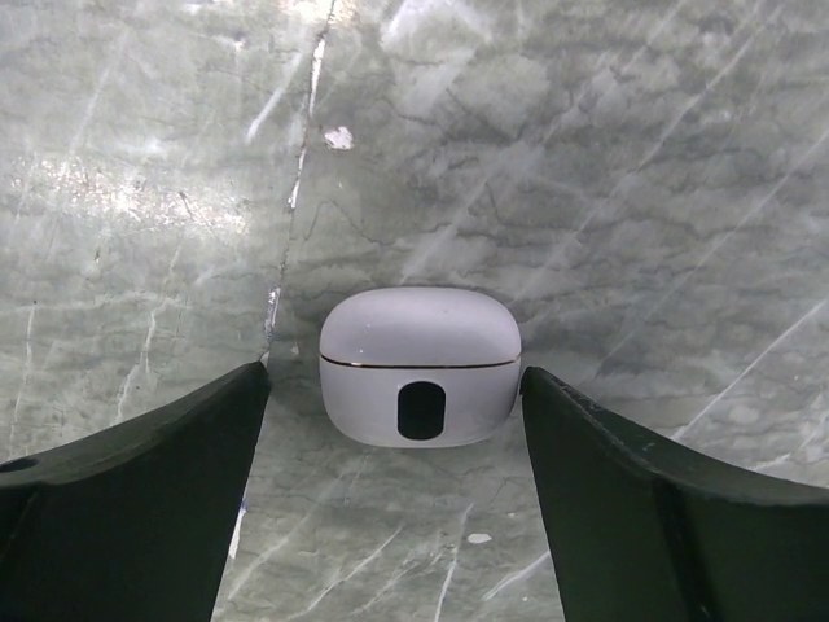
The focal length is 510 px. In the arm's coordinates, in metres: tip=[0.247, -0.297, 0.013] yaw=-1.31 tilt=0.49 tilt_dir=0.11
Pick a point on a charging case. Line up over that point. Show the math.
Charging case: pixel (421, 362)
Spot straight below the gripper: (392, 374)
Gap right in the picture ≈ 0.007 m
Gap up in the picture ≈ 0.016 m
Picture right, in the arm's axes = (cos(yaw), sin(yaw)) = (cos(-1.31), sin(-1.31)) = (0.258, -0.966)
Picture up, in the arm's axes = (-sin(yaw), cos(yaw)) = (0.966, 0.258)
Move = gap right · picture right + gap up · picture up = 0.007 · (0.258, -0.966) + 0.016 · (0.966, 0.258) = (0.017, -0.003) m
Target = tip + move = (0.247, -0.297) + (0.017, -0.003) = (0.264, -0.300) m
Distance to move = √(0.017² + (-0.003)²) = 0.017 m
Lined up before moving (within 0.02 m)? 0.017 < 0.02, so yes
